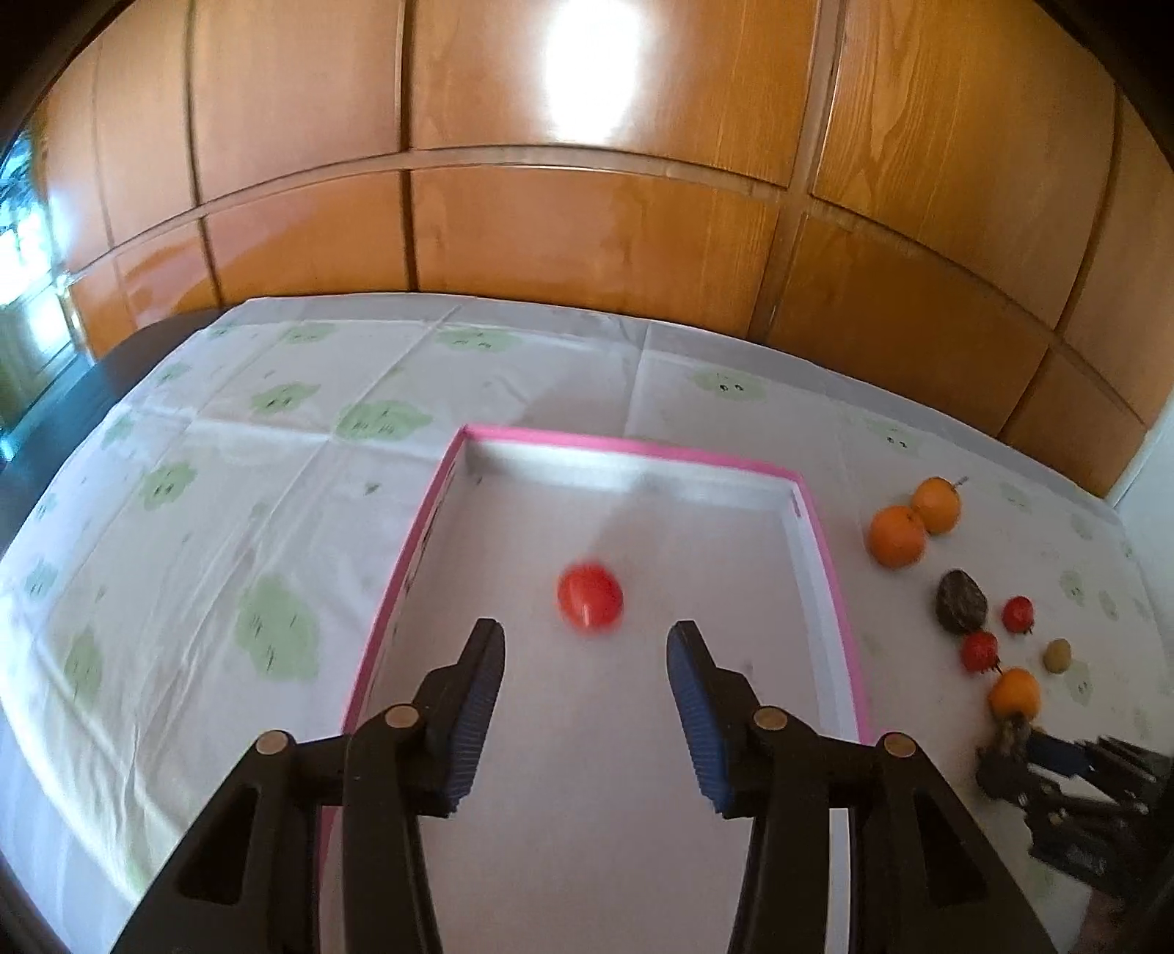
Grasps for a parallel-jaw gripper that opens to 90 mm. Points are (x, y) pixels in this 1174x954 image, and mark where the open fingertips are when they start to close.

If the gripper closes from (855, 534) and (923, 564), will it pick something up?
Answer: Yes

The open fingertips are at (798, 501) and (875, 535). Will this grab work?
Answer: No

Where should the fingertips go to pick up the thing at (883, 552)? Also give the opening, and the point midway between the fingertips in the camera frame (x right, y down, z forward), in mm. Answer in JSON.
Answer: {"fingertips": [[846, 538], [927, 548]], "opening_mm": 74, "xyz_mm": [191, 20, 234]}

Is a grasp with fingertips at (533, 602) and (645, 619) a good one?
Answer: Yes

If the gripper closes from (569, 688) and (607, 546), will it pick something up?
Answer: Yes

